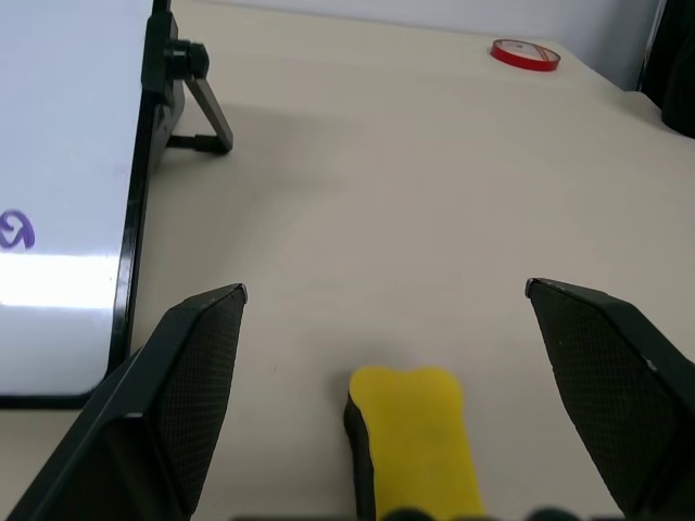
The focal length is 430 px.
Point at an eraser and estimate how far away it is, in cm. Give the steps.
Location: (417, 440)
Edge pixels: (352, 452), (466, 436)
Apparent size = sqrt((466 - 352)^2 + (452 - 436)^2) = 115 px
Actual size ≈ 3.8 cm
Depth = focal length * actual size / apparent size = 430 * 3.8 / 115 = 14.2 cm
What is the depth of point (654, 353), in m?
0.066
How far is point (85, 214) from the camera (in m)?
0.148
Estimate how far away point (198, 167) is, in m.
0.245
